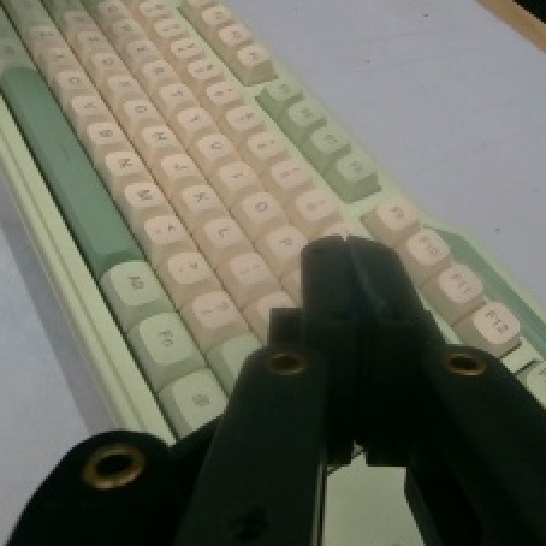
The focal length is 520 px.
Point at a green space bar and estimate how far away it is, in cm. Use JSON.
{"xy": [107, 244], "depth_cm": 18.2}
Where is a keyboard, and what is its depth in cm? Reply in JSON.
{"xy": [184, 164], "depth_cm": 21.0}
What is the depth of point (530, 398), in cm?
6.6
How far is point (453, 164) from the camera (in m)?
0.303
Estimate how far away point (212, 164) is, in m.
0.215
